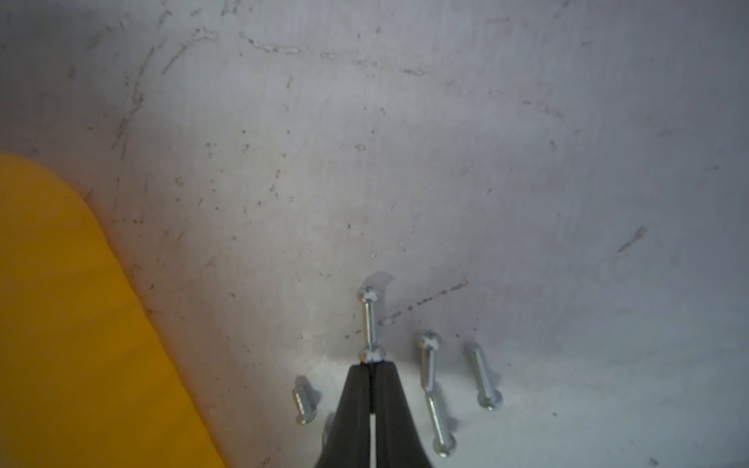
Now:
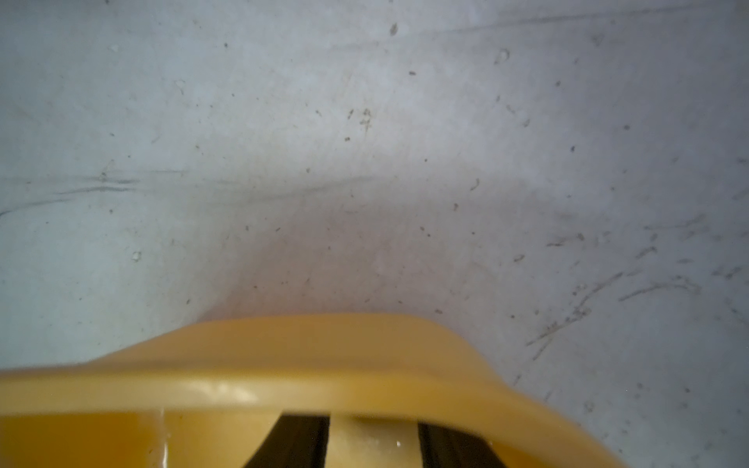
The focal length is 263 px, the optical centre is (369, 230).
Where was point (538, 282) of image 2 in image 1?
[114, 89]
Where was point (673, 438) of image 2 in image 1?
[265, 178]
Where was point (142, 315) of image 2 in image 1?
out of view
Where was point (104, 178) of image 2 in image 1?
out of view
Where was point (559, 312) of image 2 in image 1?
[141, 108]
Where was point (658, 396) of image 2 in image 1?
[241, 148]
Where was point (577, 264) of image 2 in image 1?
[136, 57]
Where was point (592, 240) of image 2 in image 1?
[137, 29]
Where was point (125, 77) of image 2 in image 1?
out of view
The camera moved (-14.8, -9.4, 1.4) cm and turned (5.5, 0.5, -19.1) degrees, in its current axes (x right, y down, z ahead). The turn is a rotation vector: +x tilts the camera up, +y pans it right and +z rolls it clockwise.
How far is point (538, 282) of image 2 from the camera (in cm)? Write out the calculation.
In image 1: (114, 89)
Lens distortion: small, but non-square pixels can throw off triangulation
Estimated depth ≈ 9.9 cm
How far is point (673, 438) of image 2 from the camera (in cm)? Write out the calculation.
In image 1: (265, 178)
Lens distortion: small, but non-square pixels can throw off triangulation
Estimated depth ≈ 9.6 cm
